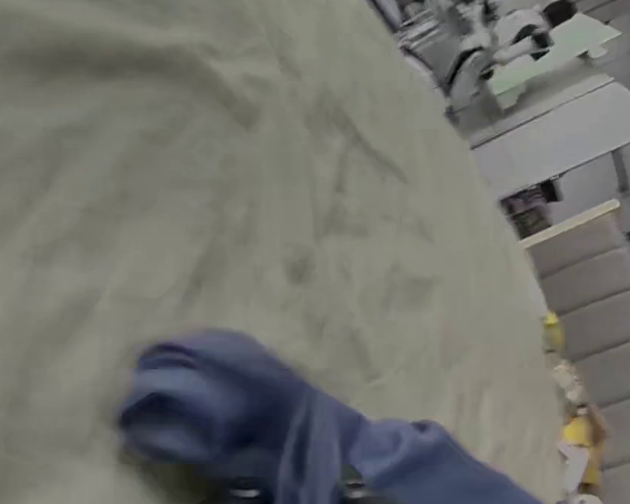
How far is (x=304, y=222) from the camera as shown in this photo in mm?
194

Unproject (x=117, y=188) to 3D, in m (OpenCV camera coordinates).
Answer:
(-0.056, -0.019, 0.112)

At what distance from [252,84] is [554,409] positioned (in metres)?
0.817

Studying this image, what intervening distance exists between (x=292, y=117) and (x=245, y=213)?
95mm

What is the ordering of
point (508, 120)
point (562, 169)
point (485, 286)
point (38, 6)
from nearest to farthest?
point (38, 6) < point (485, 286) < point (562, 169) < point (508, 120)

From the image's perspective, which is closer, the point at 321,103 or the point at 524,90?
the point at 321,103

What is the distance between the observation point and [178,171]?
136 millimetres

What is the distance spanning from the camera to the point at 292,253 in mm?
175

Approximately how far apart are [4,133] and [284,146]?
0.452ft

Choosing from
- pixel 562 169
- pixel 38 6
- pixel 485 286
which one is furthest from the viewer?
pixel 562 169

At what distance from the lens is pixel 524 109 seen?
3.523 metres

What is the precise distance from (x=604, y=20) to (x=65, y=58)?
696.8 cm

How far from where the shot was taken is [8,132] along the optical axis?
87mm

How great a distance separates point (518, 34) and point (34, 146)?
311.8cm

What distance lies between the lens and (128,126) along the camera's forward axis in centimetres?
12.4

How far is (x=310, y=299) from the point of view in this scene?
17.3cm

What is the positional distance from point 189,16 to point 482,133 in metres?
4.005

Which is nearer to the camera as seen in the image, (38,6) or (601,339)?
(38,6)

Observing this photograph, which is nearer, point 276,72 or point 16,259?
point 16,259

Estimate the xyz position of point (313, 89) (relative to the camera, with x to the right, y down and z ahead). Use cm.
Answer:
(-0.1, -11.1, 27.7)

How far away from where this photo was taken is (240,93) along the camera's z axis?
0.192 meters

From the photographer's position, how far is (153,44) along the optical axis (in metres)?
0.150

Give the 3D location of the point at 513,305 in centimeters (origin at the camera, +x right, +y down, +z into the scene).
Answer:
(33.4, 8.7, 66.4)
